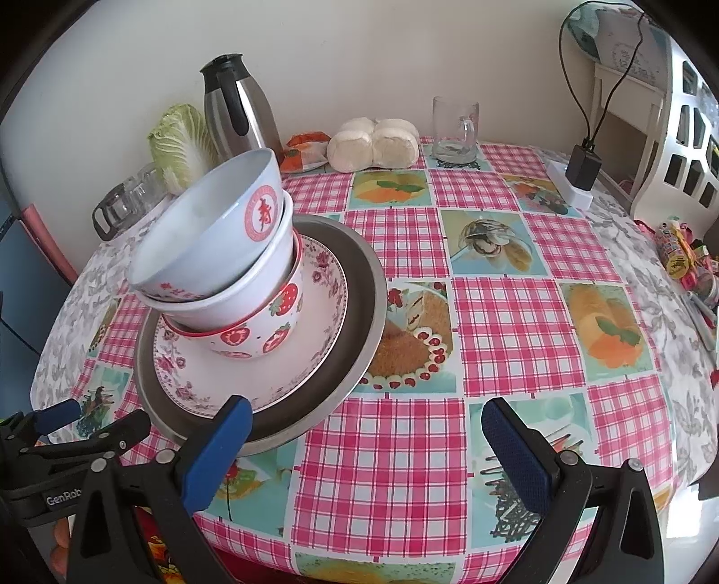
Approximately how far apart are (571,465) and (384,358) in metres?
0.18

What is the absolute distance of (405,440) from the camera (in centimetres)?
19.0

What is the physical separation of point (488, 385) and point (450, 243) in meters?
0.17

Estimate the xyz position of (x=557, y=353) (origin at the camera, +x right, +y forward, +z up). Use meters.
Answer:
(0.177, 0.207, -0.034)

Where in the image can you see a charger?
(581, 169)

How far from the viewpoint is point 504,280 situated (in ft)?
0.85

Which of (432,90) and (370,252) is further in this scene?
(432,90)

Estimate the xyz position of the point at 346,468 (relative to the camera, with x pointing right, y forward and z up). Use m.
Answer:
(-0.013, 0.182, -0.112)

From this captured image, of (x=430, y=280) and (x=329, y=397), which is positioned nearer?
(x=329, y=397)

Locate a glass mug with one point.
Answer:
(455, 130)

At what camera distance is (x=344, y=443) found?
0.19 metres

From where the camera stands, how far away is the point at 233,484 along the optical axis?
0.567 ft

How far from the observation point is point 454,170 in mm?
402

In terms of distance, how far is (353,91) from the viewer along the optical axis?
0.46m

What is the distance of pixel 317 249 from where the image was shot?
236 millimetres

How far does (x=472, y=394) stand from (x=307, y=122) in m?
0.64

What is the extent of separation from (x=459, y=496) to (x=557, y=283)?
0.24 meters

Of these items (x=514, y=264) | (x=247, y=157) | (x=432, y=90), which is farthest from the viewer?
(x=432, y=90)

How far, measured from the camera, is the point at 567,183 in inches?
12.64
